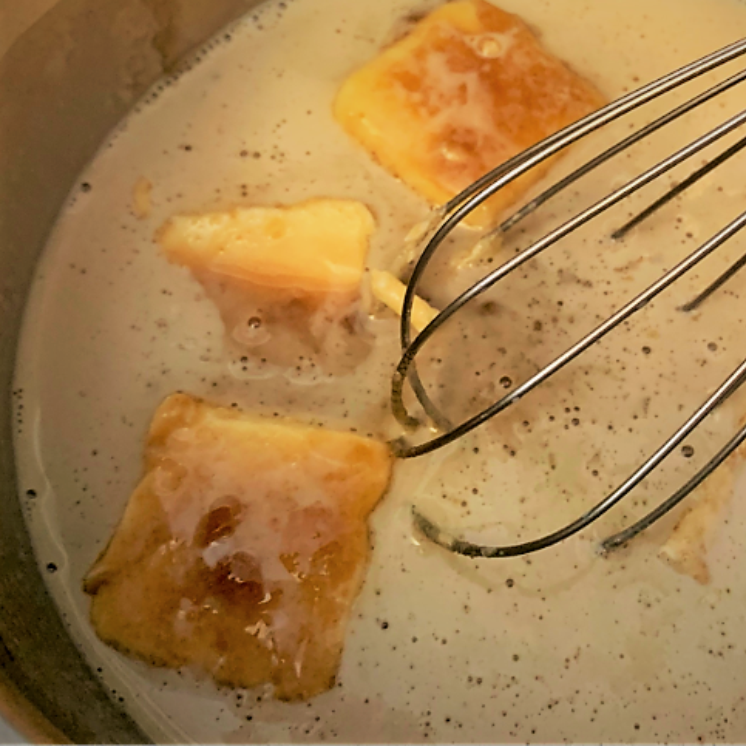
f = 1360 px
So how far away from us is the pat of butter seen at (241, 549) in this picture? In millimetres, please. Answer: 198 millimetres from the camera.
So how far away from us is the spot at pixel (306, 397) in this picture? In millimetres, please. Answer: 216 millimetres from the camera.
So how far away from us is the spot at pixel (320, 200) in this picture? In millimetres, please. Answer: 229 millimetres from the camera.
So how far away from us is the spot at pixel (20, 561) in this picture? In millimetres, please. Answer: 203 millimetres from the camera.
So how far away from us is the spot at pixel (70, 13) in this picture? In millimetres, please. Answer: 224 millimetres from the camera.
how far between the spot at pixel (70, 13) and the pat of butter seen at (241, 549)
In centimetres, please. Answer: It's about 9.5 centimetres.
